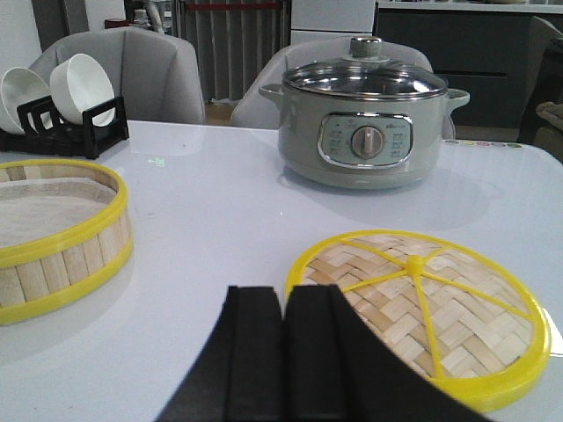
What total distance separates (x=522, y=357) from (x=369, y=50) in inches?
17.60

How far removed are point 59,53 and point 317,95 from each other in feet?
2.53

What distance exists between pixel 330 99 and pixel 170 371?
1.228 ft

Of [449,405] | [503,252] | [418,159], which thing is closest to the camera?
[449,405]

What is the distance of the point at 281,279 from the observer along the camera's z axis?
17.06 inches

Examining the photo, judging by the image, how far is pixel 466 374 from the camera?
0.30 meters

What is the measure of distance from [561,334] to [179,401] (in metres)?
0.40

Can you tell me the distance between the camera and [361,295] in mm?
357

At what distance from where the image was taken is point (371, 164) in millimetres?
566

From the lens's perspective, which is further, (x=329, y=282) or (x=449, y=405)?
(x=329, y=282)

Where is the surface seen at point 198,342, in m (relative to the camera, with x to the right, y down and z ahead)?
(-0.065, 0.115, 0.353)

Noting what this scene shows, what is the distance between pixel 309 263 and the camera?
0.42 meters

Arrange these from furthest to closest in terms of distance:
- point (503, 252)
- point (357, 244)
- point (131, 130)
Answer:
point (131, 130)
point (503, 252)
point (357, 244)

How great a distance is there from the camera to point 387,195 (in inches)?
24.28

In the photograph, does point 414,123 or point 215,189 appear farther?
point 215,189

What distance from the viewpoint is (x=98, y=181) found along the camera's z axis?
1.688ft

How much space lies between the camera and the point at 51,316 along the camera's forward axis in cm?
37.7

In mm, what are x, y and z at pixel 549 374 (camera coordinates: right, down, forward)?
(205, 132, 330)

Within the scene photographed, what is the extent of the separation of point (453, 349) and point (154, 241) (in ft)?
1.07

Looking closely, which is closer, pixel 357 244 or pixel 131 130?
pixel 357 244

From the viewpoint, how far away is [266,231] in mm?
518

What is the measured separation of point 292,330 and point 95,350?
0.992ft

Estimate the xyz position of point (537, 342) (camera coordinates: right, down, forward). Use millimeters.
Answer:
(197, 108, 332)
